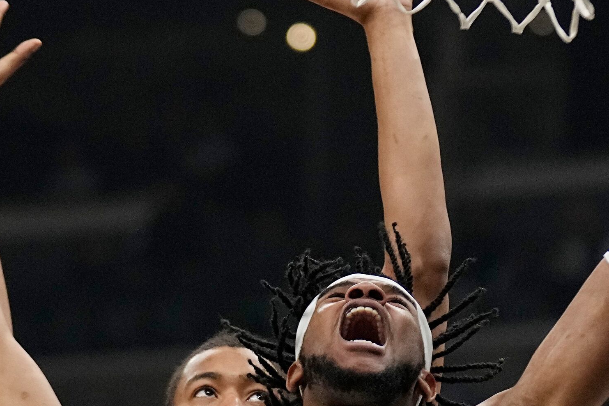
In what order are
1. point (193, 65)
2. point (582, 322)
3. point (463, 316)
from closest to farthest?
point (582, 322) → point (463, 316) → point (193, 65)

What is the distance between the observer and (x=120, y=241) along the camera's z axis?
30.2 meters

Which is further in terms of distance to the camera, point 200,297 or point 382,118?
point 200,297

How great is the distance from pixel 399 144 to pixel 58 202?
24260mm

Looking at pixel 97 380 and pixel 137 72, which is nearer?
pixel 97 380

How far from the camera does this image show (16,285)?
99.9 ft

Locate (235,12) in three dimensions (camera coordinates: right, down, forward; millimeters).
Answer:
(-623, -1735, 28692)

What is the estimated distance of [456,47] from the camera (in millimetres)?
28217

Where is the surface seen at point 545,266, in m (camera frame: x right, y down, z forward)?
(2.09, 0.55, 27.27)

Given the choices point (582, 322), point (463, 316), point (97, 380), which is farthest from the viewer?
point (97, 380)

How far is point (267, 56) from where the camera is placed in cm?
3203

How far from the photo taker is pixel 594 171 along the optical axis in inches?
1133

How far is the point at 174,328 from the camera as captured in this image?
2731 cm

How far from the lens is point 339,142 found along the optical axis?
28.6 m

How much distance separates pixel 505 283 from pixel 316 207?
2.42m

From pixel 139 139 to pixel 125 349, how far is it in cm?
555

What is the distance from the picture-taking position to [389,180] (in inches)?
277

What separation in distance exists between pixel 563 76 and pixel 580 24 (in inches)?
111

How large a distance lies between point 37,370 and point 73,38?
26.1 meters

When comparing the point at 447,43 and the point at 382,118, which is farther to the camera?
the point at 447,43

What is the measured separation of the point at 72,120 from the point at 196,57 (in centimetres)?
155

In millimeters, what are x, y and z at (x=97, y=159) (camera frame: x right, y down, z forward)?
(-2118, -444, 32273)

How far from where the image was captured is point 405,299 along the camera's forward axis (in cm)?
601
